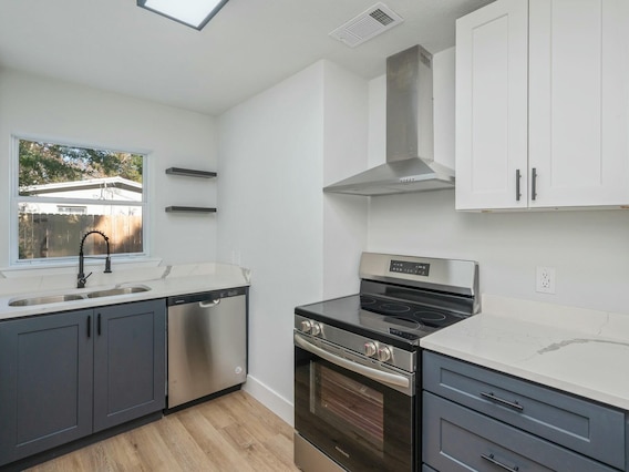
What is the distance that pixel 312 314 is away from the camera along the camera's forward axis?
1.91 m

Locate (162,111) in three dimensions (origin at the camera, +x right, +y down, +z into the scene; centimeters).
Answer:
(-139, -113, 309)

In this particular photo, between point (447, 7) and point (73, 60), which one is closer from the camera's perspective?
point (447, 7)

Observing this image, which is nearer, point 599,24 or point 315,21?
point 599,24

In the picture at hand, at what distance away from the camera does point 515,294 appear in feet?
5.95

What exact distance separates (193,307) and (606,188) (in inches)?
97.7

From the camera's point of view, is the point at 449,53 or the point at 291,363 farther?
the point at 291,363

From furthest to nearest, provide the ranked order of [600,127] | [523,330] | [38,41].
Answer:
[38,41] → [523,330] → [600,127]

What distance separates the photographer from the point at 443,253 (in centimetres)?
212

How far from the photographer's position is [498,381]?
1.27m

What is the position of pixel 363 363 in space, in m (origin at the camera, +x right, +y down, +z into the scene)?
(0.23, 0.60, 1.61)

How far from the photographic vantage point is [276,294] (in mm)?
2623

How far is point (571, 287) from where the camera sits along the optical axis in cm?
164

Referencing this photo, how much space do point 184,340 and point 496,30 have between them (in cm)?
269

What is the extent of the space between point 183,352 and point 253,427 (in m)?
0.74

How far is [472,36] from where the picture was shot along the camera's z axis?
167 centimetres

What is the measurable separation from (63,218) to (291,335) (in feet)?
6.75

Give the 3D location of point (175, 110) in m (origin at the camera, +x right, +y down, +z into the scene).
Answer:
(-1.30, -1.17, 3.17)

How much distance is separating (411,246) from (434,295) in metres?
0.39

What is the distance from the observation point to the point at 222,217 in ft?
11.0

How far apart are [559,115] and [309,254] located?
1.52m

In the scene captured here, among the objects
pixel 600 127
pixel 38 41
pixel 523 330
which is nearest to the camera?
pixel 600 127

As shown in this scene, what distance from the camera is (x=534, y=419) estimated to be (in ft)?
3.88
